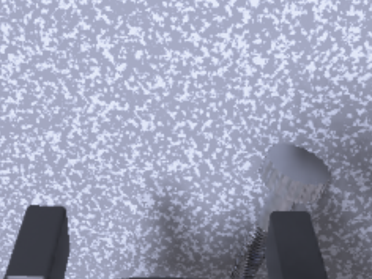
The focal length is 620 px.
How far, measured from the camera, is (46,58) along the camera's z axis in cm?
23.3

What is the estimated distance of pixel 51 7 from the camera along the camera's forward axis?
22.2 centimetres

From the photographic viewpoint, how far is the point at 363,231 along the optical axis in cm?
24.8

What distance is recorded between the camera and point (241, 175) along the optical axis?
24.4 centimetres

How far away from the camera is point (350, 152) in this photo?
0.758 feet

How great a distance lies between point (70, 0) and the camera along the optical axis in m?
0.219

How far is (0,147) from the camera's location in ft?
0.844

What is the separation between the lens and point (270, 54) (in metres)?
0.217

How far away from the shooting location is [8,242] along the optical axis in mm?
285
